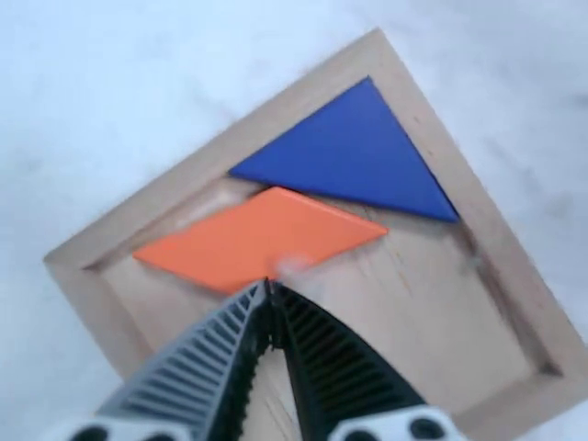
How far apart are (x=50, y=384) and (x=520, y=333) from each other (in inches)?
5.79

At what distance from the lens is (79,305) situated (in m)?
0.128

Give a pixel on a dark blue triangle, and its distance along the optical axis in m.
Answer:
[354, 152], 0.116 m

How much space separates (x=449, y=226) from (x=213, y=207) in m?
0.070

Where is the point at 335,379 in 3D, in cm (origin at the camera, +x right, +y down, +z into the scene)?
(0.9, 3.4, 8.9)

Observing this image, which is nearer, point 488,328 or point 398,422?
point 398,422

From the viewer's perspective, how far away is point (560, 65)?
4.63 inches

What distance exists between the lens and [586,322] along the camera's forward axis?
12.3 cm

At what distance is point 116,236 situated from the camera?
0.406 feet

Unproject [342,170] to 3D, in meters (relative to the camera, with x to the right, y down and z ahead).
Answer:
(0.014, -0.014, 0.116)

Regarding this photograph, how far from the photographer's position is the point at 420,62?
0.393 ft

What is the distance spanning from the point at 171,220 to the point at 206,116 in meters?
0.033

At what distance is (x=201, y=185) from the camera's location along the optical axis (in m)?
0.120

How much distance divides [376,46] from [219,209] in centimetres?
6.4

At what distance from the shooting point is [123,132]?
0.413 ft

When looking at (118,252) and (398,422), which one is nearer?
(398,422)

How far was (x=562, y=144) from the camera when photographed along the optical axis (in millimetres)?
119

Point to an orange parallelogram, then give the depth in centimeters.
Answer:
[256, 240], 12.1 centimeters
